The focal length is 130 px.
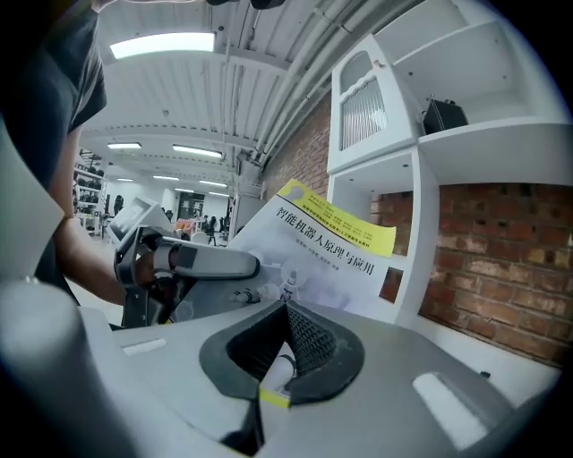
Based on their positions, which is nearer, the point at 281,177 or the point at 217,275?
the point at 217,275

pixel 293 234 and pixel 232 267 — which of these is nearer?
pixel 232 267

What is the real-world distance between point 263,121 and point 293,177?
153.3 centimetres

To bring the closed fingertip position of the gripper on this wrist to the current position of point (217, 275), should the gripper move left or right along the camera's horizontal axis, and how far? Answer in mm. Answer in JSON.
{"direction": "left", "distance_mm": 58}

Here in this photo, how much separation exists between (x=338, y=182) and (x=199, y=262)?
0.47 metres

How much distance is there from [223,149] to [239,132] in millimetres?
682

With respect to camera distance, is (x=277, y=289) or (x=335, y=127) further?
(x=335, y=127)

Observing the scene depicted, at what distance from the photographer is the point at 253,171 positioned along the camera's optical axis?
3669 mm

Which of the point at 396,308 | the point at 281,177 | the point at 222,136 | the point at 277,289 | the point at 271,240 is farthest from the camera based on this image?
the point at 222,136

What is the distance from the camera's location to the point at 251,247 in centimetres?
15.0

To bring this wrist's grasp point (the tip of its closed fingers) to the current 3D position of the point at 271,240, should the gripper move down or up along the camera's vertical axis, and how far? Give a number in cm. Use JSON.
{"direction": "up", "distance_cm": 4.3}

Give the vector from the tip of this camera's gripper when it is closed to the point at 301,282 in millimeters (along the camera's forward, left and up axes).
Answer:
(45, -24, -6)

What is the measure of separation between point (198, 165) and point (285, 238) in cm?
461.9

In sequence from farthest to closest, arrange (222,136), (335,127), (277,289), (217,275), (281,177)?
(222,136)
(281,177)
(335,127)
(277,289)
(217,275)

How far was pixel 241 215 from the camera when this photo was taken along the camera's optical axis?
2344mm

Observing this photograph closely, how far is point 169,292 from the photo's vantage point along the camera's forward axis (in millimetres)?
123

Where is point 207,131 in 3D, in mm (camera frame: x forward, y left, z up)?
(2372, 1760, 2230)

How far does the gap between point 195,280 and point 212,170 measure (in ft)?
14.62

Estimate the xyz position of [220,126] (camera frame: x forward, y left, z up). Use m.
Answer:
(2.259, 1.370, 2.204)

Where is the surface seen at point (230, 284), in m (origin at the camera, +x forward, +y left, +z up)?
(0.126, 0.056, -0.054)

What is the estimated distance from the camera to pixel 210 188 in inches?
143.96

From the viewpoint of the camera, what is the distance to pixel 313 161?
46.93 inches

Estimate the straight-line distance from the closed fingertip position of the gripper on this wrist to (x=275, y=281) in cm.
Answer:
3.3

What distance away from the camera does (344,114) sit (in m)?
0.39

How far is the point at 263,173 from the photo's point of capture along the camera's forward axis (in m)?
3.73

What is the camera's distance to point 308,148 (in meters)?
1.33

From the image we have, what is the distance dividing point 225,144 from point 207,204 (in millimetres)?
1790
